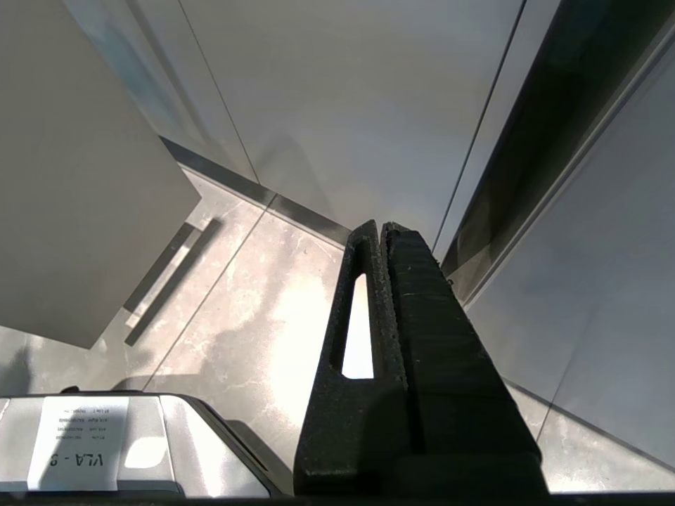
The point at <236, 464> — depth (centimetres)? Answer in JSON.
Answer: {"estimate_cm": 50.2}
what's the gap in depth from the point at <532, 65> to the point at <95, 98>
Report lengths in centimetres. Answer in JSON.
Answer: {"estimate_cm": 22.4}
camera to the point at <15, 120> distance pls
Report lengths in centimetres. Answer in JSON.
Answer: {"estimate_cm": 45.1}
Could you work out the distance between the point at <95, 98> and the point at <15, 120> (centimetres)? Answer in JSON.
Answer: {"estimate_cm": 9.3}
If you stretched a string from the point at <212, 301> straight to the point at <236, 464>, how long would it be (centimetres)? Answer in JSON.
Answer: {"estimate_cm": 39.0}
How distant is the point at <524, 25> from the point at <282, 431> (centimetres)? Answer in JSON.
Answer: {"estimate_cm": 68.8}
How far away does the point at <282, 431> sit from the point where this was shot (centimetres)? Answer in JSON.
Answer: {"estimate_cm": 75.8}
